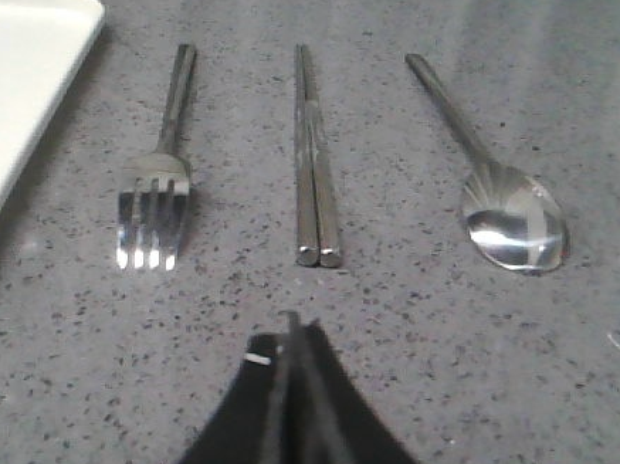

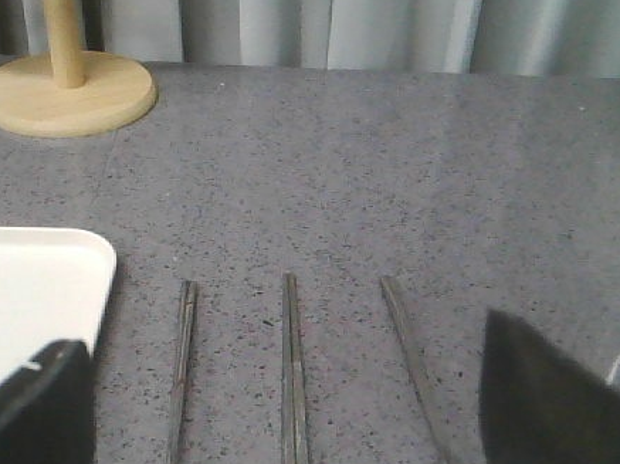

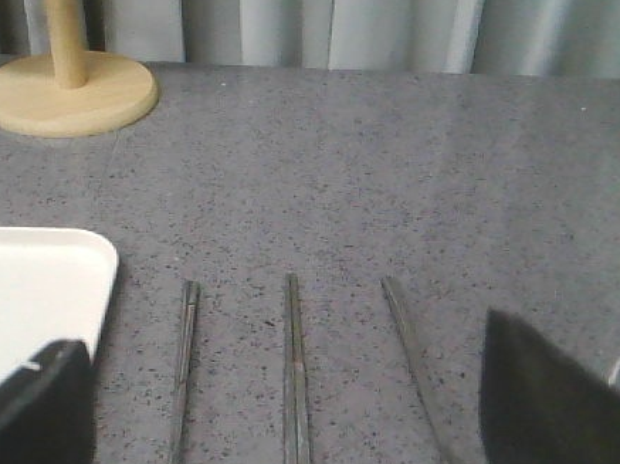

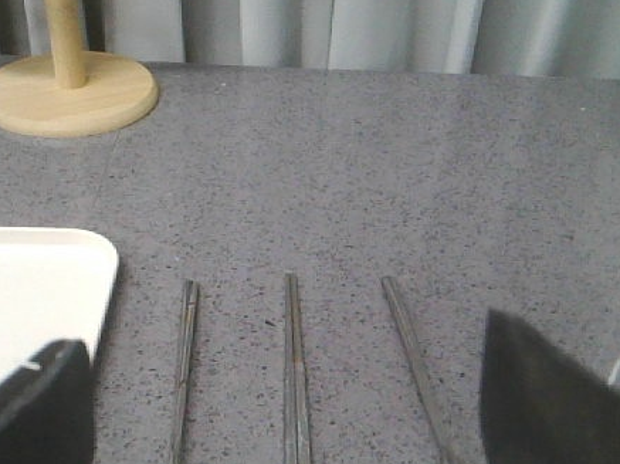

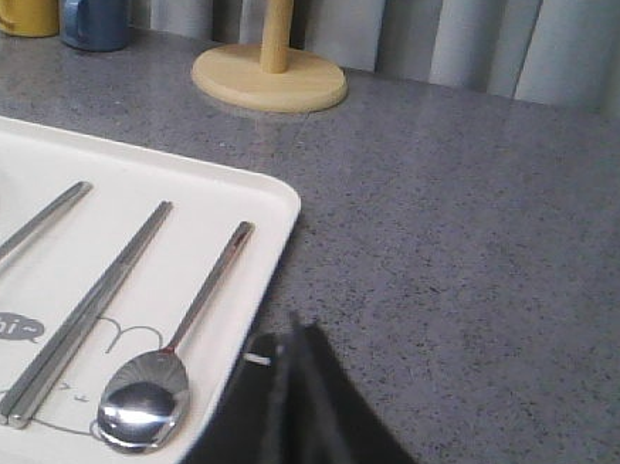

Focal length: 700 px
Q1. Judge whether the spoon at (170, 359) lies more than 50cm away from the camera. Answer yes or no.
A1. No.

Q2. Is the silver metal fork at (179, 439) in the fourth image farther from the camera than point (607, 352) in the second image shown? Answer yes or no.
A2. No.

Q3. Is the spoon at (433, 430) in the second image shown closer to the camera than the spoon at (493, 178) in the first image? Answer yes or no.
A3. No.

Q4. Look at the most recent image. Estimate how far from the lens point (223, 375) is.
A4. 33.2cm.

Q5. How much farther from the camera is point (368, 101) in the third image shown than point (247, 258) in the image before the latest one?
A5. 18.9cm.

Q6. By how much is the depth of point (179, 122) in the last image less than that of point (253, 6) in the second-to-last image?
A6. 9.4cm.

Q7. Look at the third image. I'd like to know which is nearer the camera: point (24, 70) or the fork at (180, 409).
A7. The fork at (180, 409).

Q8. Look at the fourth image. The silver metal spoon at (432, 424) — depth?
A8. 36.0cm.

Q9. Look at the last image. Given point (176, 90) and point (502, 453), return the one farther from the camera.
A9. Point (176, 90).

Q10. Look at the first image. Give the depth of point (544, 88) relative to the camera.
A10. 36.6cm.

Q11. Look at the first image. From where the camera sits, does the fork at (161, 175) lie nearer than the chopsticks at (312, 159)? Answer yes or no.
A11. Yes.

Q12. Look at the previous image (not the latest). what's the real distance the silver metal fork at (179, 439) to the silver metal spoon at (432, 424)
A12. 12.5cm.

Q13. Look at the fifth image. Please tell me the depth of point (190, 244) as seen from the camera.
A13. 42.1cm.

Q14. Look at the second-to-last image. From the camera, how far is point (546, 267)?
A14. 46.8cm.

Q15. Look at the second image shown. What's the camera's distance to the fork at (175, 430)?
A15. 34.2cm.

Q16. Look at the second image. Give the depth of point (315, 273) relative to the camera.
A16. 44.4cm.

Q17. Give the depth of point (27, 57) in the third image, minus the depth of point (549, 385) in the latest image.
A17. 26.5cm.

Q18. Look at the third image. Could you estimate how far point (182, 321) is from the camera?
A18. 39.8cm.

